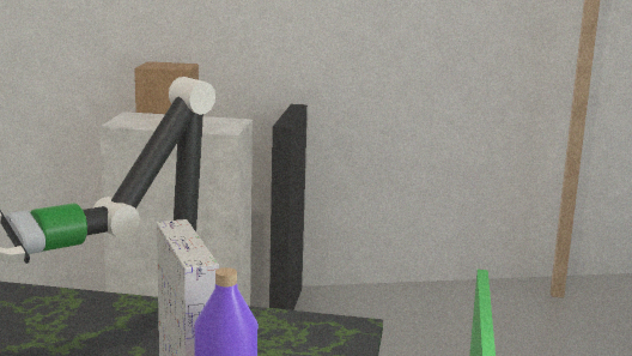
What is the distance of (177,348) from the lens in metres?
1.403

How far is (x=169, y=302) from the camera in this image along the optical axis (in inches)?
56.67

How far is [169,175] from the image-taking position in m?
2.817

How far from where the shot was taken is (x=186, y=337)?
134.0 centimetres

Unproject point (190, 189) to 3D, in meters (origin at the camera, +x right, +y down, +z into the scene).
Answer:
(-0.225, 0.021, 1.640)

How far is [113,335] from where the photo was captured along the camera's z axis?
1.734 m

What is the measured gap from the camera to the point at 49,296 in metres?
1.889

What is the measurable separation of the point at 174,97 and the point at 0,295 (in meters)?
0.628

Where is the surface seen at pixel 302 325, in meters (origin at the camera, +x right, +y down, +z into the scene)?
(-0.027, 0.290, 1.808)

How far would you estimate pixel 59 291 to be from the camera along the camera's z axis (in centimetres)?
191.4

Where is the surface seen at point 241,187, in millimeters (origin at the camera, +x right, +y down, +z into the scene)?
(-232, 30, 2847)

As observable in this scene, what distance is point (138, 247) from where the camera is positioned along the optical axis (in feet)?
9.518

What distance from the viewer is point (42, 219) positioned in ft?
4.678
